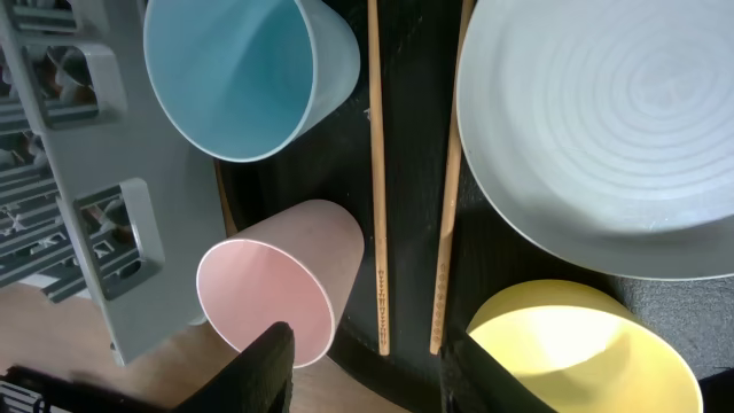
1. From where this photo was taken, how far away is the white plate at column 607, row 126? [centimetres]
around 18 cm
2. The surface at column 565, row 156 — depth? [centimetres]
around 19 cm
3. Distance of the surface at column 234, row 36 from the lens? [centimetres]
around 18 cm
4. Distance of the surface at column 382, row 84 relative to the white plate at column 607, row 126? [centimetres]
around 12 cm
